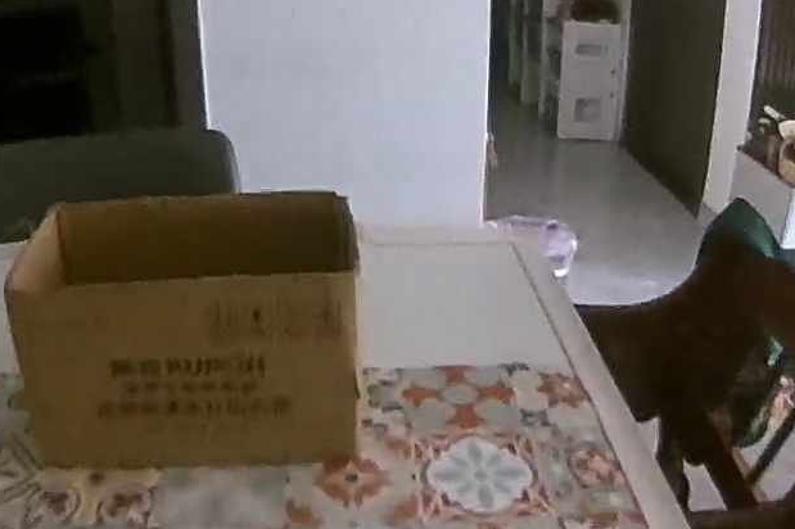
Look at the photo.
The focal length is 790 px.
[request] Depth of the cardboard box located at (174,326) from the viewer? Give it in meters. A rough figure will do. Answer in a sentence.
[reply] The cardboard box located at (174,326) has a depth from the camera of 0.50 meters.
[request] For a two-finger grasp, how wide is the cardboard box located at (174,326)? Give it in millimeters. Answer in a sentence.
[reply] The estimated width of the cardboard box located at (174,326) is 227 millimeters.
